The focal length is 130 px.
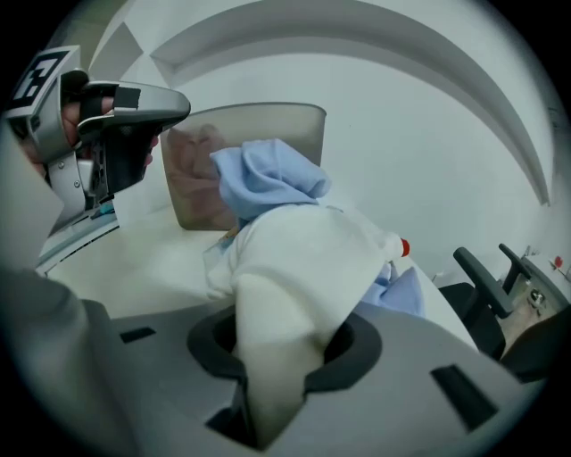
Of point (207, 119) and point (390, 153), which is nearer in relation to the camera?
point (207, 119)

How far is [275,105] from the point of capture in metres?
0.174

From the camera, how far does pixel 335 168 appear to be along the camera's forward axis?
417 mm

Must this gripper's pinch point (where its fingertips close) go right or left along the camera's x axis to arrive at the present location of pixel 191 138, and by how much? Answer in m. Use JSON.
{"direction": "left", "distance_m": 0.164}

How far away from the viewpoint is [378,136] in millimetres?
350

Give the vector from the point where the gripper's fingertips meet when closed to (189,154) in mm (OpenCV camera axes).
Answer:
(-173, -190, 98)

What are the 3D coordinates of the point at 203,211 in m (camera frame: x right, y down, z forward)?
(-0.170, -0.034, 0.257)

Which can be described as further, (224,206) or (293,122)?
(224,206)

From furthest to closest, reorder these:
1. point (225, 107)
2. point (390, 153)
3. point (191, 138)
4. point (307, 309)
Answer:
point (390, 153) → point (191, 138) → point (225, 107) → point (307, 309)

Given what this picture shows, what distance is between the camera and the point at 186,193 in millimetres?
240

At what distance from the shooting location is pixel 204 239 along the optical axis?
258 millimetres

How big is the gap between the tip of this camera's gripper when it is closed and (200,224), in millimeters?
253

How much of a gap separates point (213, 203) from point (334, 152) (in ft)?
1.290

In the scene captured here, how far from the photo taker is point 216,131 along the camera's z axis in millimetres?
188

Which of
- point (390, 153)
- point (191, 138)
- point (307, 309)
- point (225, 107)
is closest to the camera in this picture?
point (307, 309)

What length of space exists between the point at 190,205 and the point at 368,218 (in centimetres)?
55.6

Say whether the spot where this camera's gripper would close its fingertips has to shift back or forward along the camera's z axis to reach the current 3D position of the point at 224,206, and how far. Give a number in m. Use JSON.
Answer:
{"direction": "forward", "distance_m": 0.146}

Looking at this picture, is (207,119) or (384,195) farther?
(384,195)

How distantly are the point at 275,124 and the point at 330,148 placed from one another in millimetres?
278

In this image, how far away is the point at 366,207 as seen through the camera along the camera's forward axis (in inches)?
17.76

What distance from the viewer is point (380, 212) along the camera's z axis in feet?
1.476

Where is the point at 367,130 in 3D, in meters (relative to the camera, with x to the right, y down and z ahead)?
(0.271, -0.321, 0.351)

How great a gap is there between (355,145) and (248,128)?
364 mm

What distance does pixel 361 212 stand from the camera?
18.15 inches

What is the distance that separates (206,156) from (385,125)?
54.4cm

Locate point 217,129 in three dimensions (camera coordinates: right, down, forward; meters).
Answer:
(-0.116, -0.167, 0.187)

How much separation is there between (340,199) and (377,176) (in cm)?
16.0
